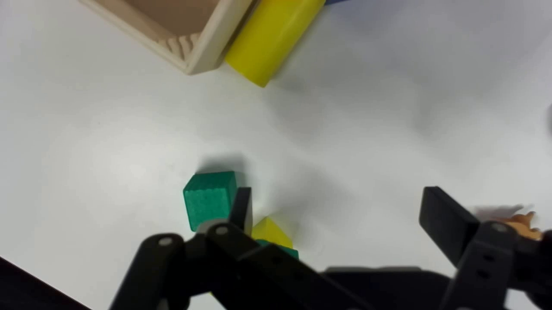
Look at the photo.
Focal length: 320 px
Operator: For this image, determine the depth of pixel [370, 26].
a. 12cm
b. 19cm
Robot: b.
Operator: For this image, determine the depth of pixel [345, 72].
a. 20cm
b. 10cm
Robot: a.
Operator: For this image, determine the depth of pixel [185, 180].
a. 23cm
b. 44cm
Robot: a.
Operator: For this image, determine the depth of pixel [405, 203].
a. 10cm
b. 15cm
c. 23cm
Robot: c.
Operator: For this image, determine the depth of pixel [399, 250].
a. 24cm
b. 14cm
Robot: a.
Operator: For this image, determine the depth of pixel [61, 113].
a. 5cm
b. 10cm
c. 21cm
d. 2cm
Robot: c.
Operator: What's the spatial distance between pixel [405, 203] and pixel [61, 113]?
a. 16cm
b. 25cm
c. 6cm
d. 10cm
Robot: b.
Operator: Work out how far pixel [185, 180] is from pixel [345, 72].
a. 27cm
b. 57cm
c. 13cm
d. 6cm
Robot: c.
